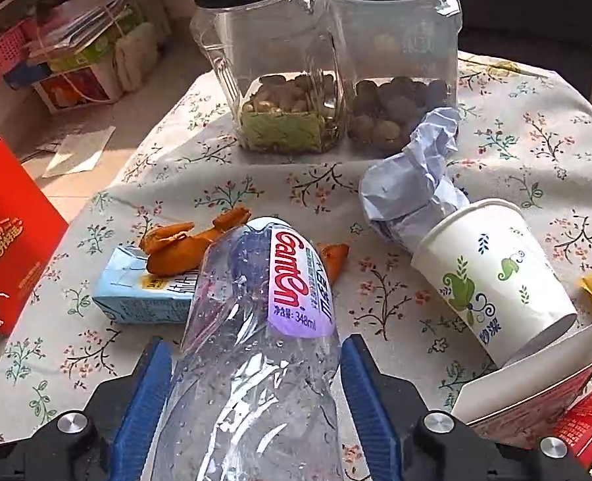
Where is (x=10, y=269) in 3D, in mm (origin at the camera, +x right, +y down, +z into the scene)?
(-496, 50, 582)

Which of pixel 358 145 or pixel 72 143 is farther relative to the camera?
pixel 72 143

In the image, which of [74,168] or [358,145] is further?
[74,168]

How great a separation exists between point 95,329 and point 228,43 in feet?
0.751

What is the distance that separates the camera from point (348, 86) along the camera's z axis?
28.0 centimetres

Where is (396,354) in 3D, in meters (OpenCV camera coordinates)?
(0.058, 0.065, 0.222)

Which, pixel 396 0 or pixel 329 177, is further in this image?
pixel 329 177

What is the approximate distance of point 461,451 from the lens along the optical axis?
70mm

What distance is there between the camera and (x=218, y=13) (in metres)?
0.241

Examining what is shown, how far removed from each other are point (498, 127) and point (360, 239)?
6.39 inches

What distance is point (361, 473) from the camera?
0.603 ft

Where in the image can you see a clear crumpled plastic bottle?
(252, 441)

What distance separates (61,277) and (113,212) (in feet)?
0.253

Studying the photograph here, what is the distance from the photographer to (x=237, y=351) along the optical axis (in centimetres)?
11.8

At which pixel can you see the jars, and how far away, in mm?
(324,47), 271 mm

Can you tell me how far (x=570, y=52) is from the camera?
1.451ft

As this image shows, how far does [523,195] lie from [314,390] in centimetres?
23.5

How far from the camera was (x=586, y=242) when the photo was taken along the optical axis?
9.25 inches

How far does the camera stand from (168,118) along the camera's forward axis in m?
0.429
